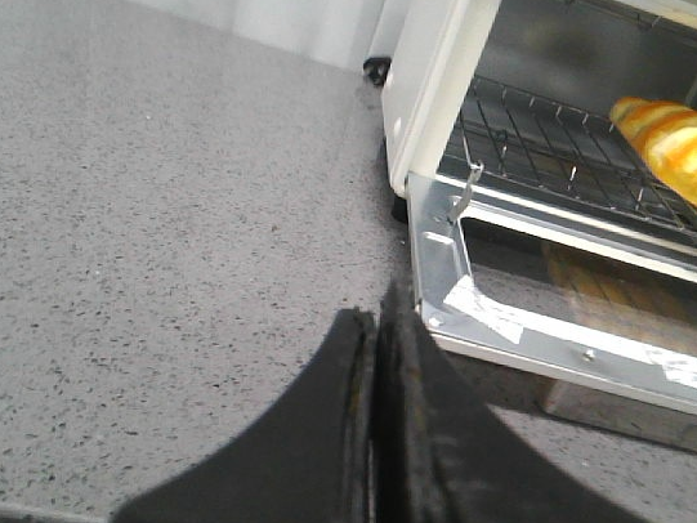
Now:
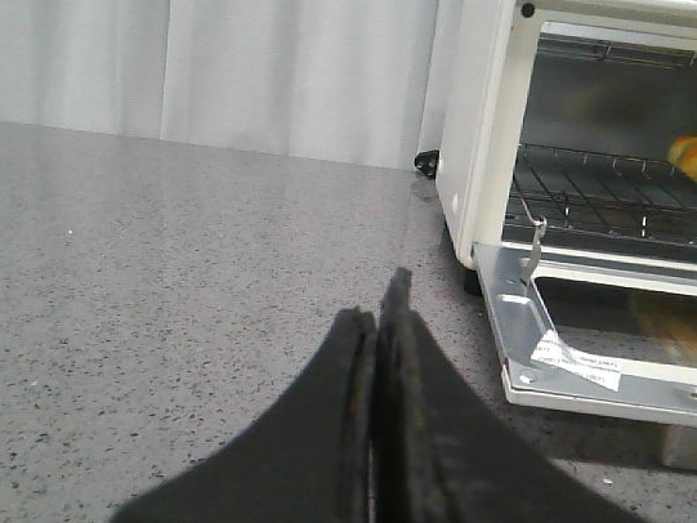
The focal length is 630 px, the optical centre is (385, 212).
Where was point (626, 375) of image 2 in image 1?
[528, 329]
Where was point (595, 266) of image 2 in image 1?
[519, 212]
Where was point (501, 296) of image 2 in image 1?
[426, 234]
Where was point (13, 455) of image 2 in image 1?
out of view
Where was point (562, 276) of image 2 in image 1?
[487, 219]
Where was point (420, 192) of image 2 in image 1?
[364, 100]
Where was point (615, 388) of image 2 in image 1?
[515, 341]
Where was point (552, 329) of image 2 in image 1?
[468, 274]
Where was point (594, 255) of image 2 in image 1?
[520, 201]
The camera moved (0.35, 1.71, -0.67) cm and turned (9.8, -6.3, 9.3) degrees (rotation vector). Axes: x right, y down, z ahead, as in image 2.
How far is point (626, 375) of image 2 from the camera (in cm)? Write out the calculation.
In image 1: (528, 329)
Lens distortion: small
Corrected for the turn = (528, 329) rotated by (-9.8, 6.3, -9.3) degrees = (639, 418)
Parallax in y = 418 − 375 = 43 px
Pixels from centre = 418 − 212 = 206 px
Depth = (focal length × move down − pixels from centre × move ahead) ÷ parallax = (630 × 1.71 − 206 × (-0.67)) ÷ 43 = (1077.3 − (-138.02)) ÷ 43 = 1215.32 ÷ 43 = 28.3 cm
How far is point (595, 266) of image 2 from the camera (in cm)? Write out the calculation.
In image 1: (519, 212)
Lens distortion: small
Corrected for the turn = (519, 212) rotated by (-9.8, 6.3, -9.3) degrees = (602, 294)
Parallax in y = 294 − 266 = 28 px
Pixels from centre = 294 − 212 = 82 px
Depth = (focal length × move down − pixels from centre × move ahead) ÷ parallax = (630 × 1.71 − 82 × (-0.67)) ÷ 28 = (1077.3 − (-54.94)) ÷ 28 = 1132.24 ÷ 28 = 40.4 cm
